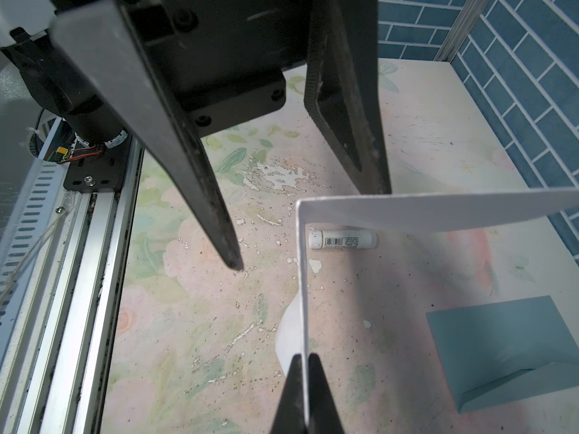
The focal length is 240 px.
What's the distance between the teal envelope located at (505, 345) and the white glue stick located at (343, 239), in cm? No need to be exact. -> 26 cm
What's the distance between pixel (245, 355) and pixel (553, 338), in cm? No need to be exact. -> 44 cm
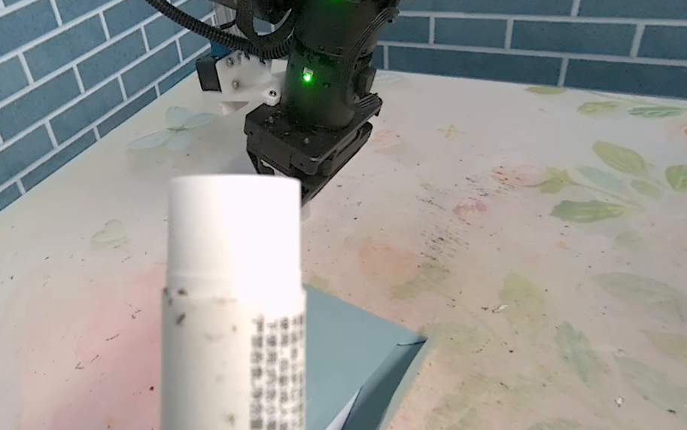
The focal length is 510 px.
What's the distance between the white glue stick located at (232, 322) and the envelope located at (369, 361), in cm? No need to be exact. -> 29 cm
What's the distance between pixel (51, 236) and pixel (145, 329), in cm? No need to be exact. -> 17 cm
